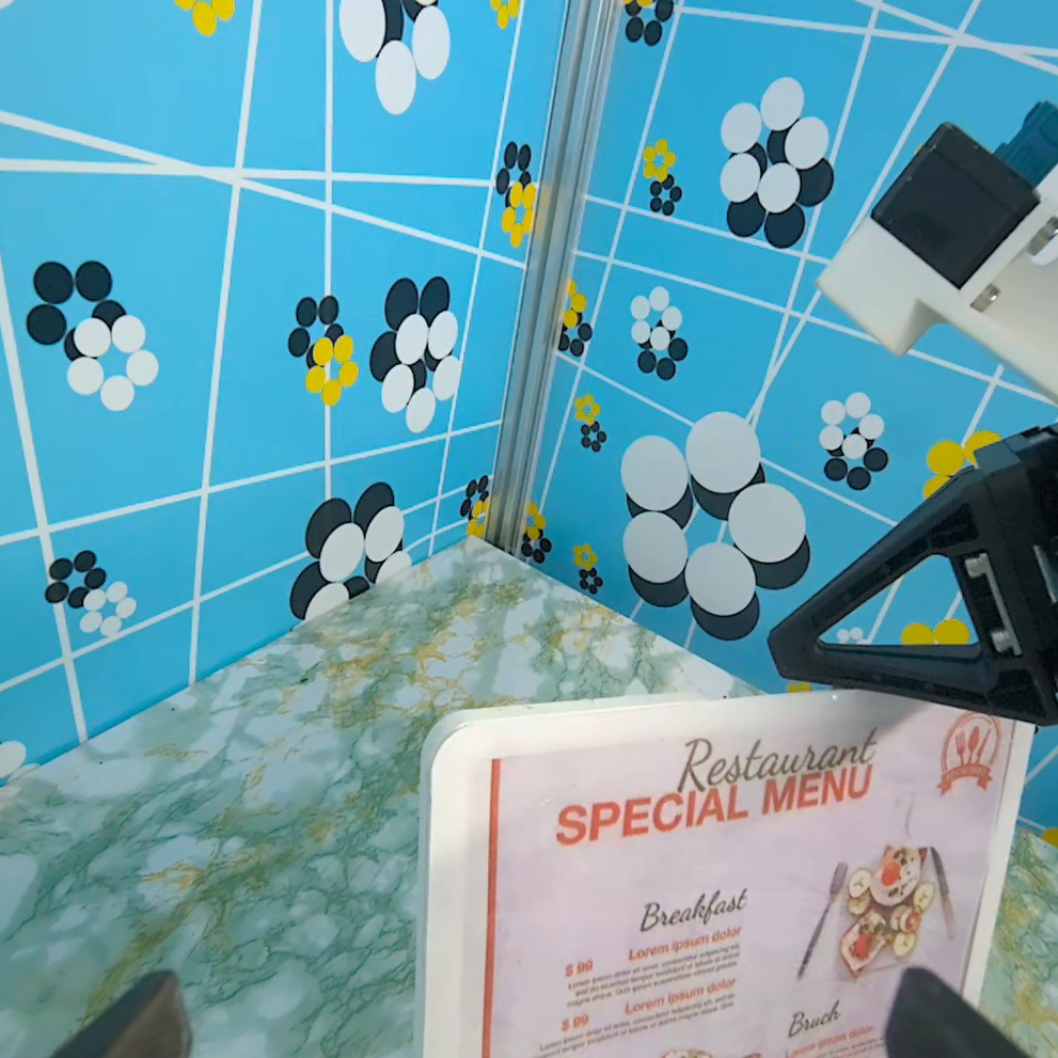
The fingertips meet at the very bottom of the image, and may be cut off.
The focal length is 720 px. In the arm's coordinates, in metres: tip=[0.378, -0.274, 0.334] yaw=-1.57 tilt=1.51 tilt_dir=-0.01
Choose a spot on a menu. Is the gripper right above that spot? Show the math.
Menu: pixel (727, 878)
Going straight down, the gripper lands: below the image
Gap right in the image ~ 0.081 m
Gap up in the image ~ 0.100 m
Image right, in the arm's axes = (cos(yaw), sin(yaw)) = (cos(-1.57), sin(-1.57)) = (0.001, -1.000)
Image up, in the arm's axes = (-sin(yaw), cos(yaw)) = (1.000, 0.001)
Move = gap right * image right + gap up * image up = 0.081 * (0.001, -1.000) + 0.100 * (1.000, 0.001) = (0.100, -0.081) m
Target = tip + move = (0.378, -0.274) + (0.100, -0.081) = (0.478, -0.355) m
Distance to move = sqrt(0.100**2 + (-0.081)**2) = 0.129 m
Lined up (within 0.02 m)? 0.129 >= 0.02, so no
